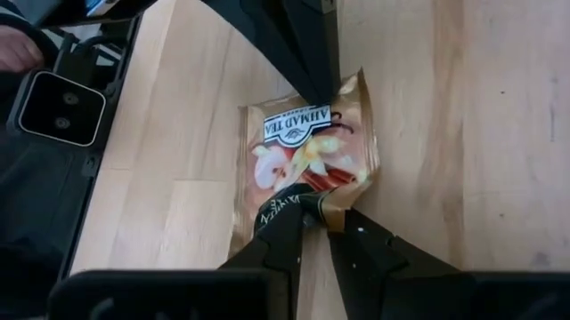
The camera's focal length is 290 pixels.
Prompt: I want to know how far the point at column 526, row 92 is from the point at column 188, row 84. (in cm) Reply in plain English.
Response: Measured in 3D, the distance from the point at column 526, row 92 to the point at column 188, row 84 is 13.3cm.

Prompt: I want to know how far the point at column 411, row 25 is from the point at column 550, row 249. (in cm) Reply in plain English.
Response: Measured in 3D, the distance from the point at column 411, row 25 to the point at column 550, row 249 is 7.2cm.

Prompt: I want to know how far the point at column 400, row 121 is from the point at column 446, row 147. (in cm) Reply in plain English.
Response: Measured in 3D, the distance from the point at column 400, row 121 to the point at column 446, row 147 is 1.5cm.

